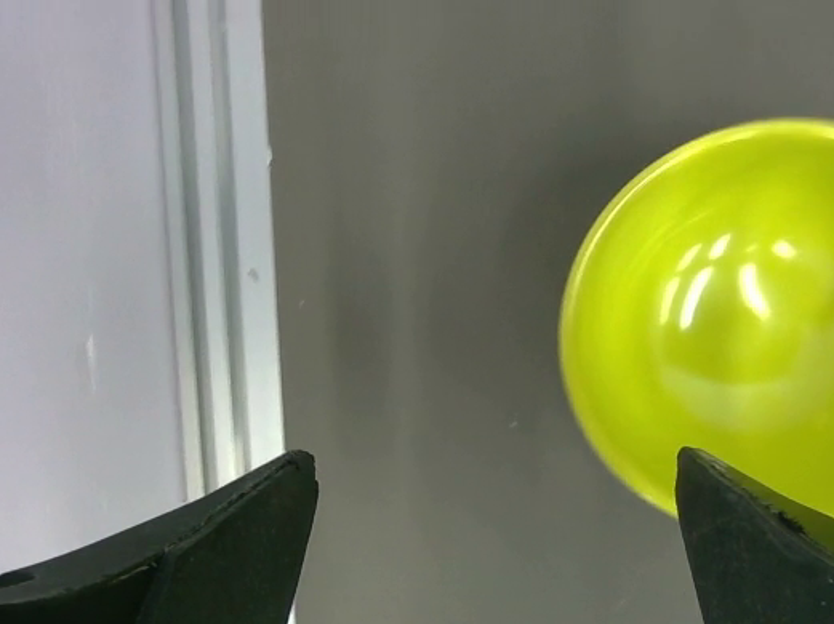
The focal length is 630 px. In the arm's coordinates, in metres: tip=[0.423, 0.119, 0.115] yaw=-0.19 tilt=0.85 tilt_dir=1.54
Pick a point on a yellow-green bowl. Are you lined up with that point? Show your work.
Yellow-green bowl: pixel (777, 308)
Spot straight below the gripper: (539, 426)
Error right in the image ≈ 0.079 m
Error up in the image ≈ 0.041 m
Image right, in the arm's axes = (cos(yaw), sin(yaw)) = (cos(-0.19), sin(-0.19)) = (0.982, -0.189)
Image up, in the arm's axes = (-sin(yaw), cos(yaw)) = (0.189, 0.982)
Move = error right · image right + error up · image up = 0.079 · (0.982, -0.189) + 0.041 · (0.189, 0.982) = (0.085, 0.025) m
Goal = tip + move = (0.423, 0.119) + (0.085, 0.025) = (0.508, 0.144) m
Distance to move = √(0.085² + 0.025²) = 0.089 m
Lined up (within 0.02 m)? 0.089 ≥ 0.02, so no
